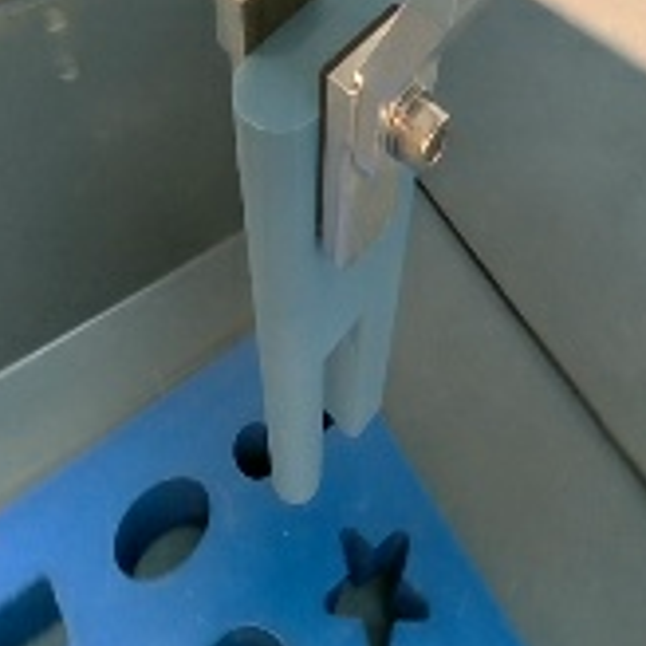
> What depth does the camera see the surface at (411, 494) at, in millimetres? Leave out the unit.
295
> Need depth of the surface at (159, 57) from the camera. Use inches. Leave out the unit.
12.9
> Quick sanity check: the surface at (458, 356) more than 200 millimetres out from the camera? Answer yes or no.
yes
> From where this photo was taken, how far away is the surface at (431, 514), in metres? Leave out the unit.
0.292
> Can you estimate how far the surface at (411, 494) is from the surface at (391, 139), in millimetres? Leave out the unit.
194
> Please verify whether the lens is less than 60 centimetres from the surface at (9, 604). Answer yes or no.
yes
